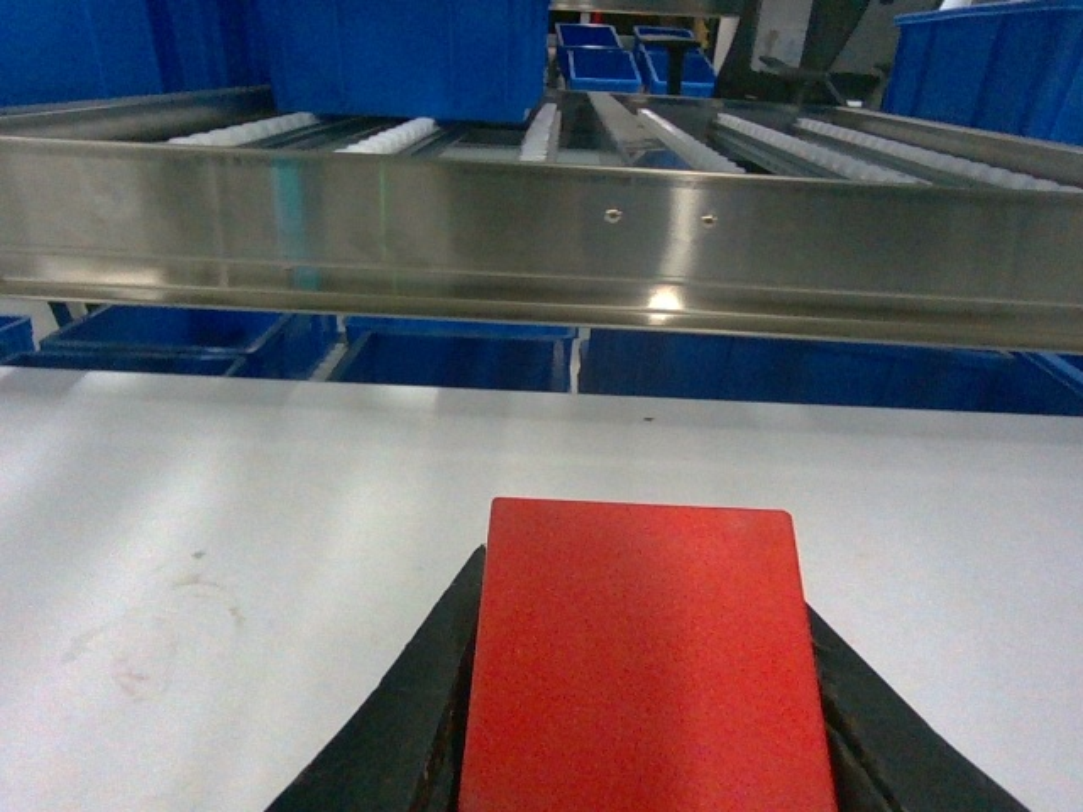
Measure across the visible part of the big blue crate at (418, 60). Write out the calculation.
True size ~ 33.4 cm
Edge pixels: (269, 60), (545, 60)
Apparent size = 545 - 269 = 276 px
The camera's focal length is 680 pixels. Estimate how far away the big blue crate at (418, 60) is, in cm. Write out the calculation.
Depth = focal length * true size / apparent size = 680 * 33.4 / 276 = 82.3 cm
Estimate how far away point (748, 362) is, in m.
0.80
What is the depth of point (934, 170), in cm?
63.3
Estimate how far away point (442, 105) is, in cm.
84.8
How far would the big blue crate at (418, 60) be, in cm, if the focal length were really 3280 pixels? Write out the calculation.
Depth = focal length * true size / apparent size = 3280 * 33.4 / 276 = 396.9 cm
